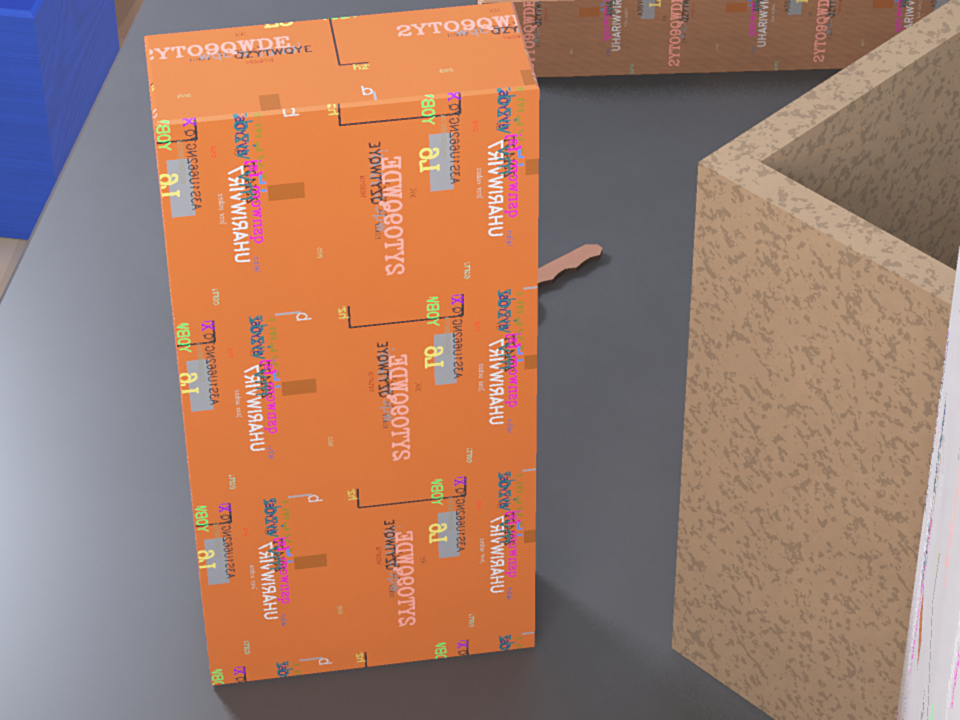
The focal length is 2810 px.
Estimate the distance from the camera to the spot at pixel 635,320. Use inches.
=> roughly 35.3 inches
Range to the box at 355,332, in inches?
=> roughly 27.7 inches
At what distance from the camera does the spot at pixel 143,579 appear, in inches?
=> roughly 31.9 inches
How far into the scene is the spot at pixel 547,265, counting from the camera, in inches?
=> roughly 36.0 inches
